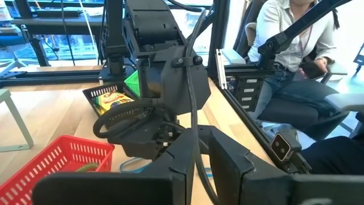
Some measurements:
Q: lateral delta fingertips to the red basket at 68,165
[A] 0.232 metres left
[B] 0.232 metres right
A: [A] 0.232 metres left
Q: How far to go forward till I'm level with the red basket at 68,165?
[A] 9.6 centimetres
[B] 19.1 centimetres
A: [B] 19.1 centimetres
